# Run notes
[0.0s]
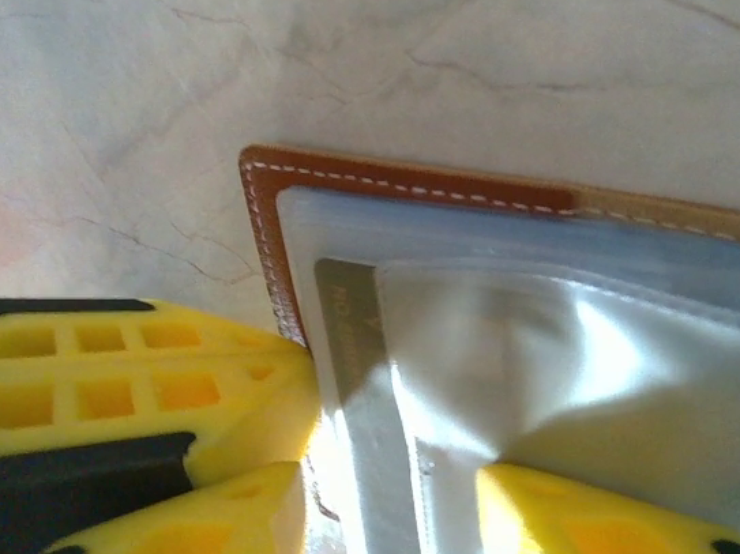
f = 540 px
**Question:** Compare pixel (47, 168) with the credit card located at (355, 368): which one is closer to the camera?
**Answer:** The credit card located at (355, 368).

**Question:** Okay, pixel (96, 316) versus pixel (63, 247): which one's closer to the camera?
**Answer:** Pixel (96, 316).

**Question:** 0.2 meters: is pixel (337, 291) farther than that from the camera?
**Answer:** No.

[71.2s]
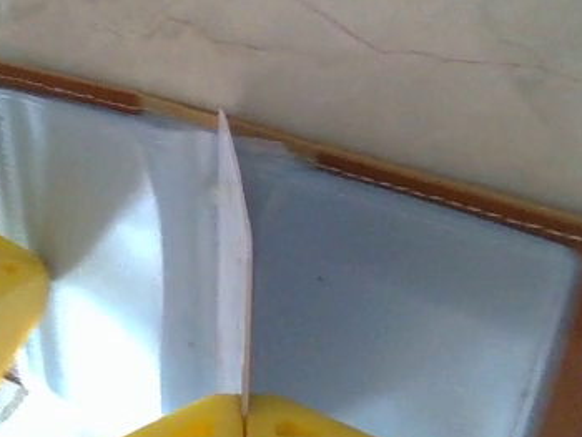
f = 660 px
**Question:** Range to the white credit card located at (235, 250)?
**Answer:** 0.135 meters.

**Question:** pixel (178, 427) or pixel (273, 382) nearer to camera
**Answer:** Pixel (178, 427).

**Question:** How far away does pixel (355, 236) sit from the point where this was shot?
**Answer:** 0.121 meters.

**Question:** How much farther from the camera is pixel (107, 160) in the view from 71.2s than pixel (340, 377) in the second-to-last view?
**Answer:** 0.039 meters.

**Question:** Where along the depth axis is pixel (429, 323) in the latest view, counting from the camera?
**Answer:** 0.120 meters.

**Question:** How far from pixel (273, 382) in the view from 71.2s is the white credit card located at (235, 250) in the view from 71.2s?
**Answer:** 0.032 meters.

